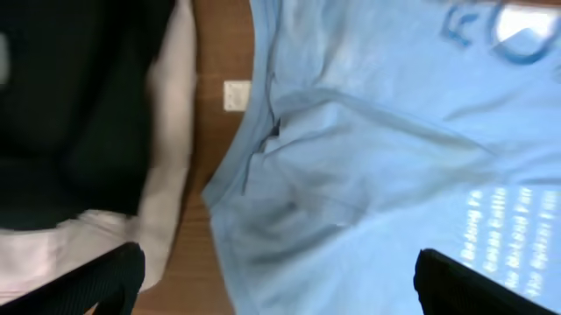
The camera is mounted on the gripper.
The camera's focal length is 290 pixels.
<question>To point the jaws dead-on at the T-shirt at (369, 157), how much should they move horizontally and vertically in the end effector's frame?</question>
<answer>right by 8.0 cm, down by 4.1 cm</answer>
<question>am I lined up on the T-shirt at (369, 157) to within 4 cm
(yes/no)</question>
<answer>no</answer>
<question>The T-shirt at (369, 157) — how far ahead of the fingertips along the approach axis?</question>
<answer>16.1 cm</answer>
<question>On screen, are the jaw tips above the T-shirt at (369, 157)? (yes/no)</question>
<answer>no</answer>
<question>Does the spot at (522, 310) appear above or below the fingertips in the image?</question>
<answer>below</answer>
